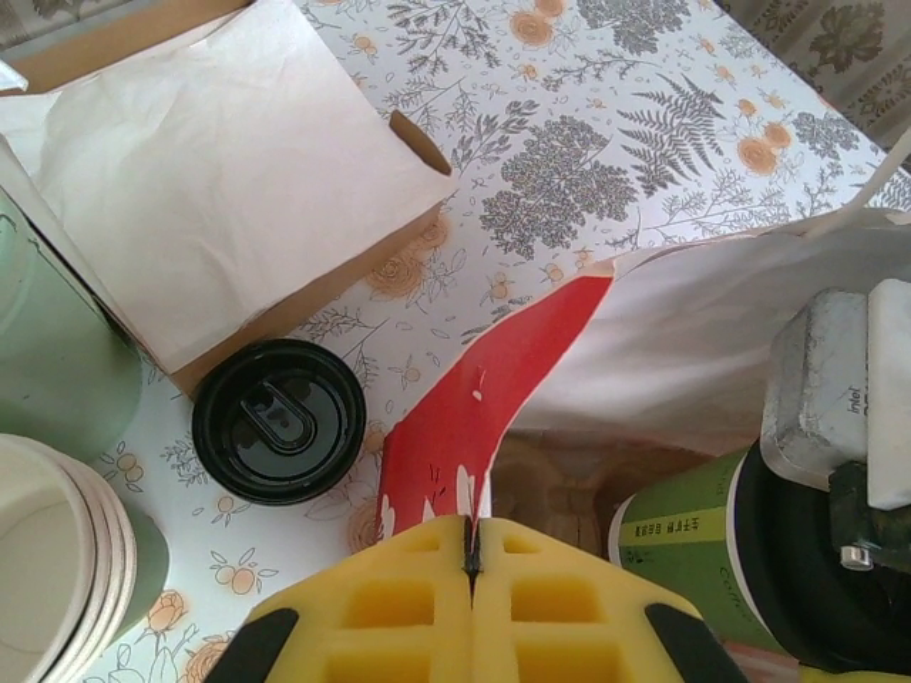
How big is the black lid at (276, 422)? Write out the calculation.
True span ≈ 9.0 cm
Opposite edges: (192, 422), (365, 422)
Span in the image = 365 − 192 = 173 px
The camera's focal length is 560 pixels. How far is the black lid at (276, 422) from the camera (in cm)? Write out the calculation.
Distance from the camera = focal length × true span / span in the image = 560 × 9.0 / 173 = 29.1 cm
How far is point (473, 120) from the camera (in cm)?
44.7
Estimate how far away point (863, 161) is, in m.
0.542
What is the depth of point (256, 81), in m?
0.358
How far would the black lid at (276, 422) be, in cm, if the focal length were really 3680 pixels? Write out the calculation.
Distance from the camera = focal length × true span / span in the image = 3680 × 9.0 / 173 = 191.4 cm
